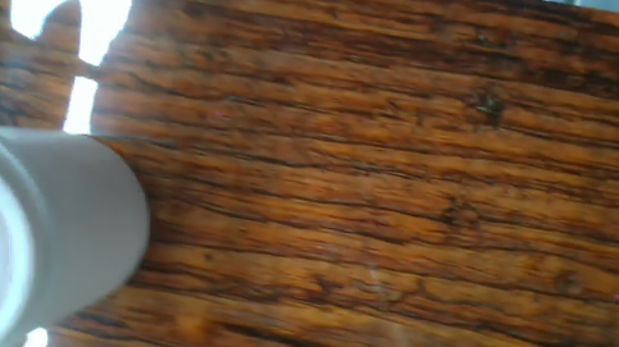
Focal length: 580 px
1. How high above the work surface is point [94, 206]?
80 millimeters
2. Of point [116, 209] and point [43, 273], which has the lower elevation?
point [116, 209]
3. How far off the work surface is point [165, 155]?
0 millimeters
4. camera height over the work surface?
412 millimeters
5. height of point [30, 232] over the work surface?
143 millimeters
